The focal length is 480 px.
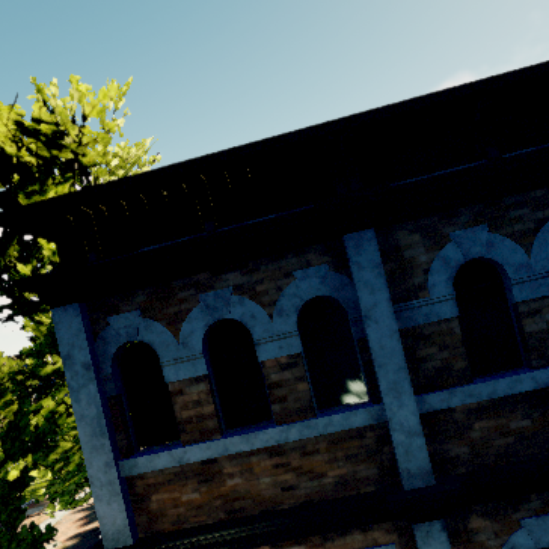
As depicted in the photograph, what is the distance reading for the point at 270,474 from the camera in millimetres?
4651

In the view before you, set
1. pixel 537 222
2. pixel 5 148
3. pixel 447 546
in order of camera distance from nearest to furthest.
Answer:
pixel 447 546 < pixel 537 222 < pixel 5 148

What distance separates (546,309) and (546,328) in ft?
0.56

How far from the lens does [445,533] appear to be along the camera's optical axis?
4304mm

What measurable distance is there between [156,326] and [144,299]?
0.31 metres

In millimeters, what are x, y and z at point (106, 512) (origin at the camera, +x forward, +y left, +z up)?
(4604, 1681, -2383)

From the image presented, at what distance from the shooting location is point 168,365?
4.82 meters

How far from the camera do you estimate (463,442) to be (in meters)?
4.52

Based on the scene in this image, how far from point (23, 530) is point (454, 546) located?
520 centimetres

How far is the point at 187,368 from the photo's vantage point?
4.81 m

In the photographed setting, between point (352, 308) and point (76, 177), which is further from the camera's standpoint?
point (76, 177)

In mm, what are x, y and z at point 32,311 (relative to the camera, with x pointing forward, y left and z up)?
(13537, 6839, -1098)

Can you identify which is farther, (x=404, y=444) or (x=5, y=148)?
(x=5, y=148)

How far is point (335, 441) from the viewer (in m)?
4.63

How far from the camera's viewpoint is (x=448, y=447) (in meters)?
4.53

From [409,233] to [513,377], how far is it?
168cm

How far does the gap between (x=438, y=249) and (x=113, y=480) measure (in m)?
3.92

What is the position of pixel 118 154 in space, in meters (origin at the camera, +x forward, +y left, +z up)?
(16.81, 5.31, 3.98)

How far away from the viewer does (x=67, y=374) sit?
477 cm

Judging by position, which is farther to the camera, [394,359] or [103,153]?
[103,153]

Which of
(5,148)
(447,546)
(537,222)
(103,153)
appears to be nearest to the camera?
(447,546)

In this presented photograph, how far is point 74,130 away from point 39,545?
10.8 meters

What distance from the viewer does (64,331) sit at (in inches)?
189
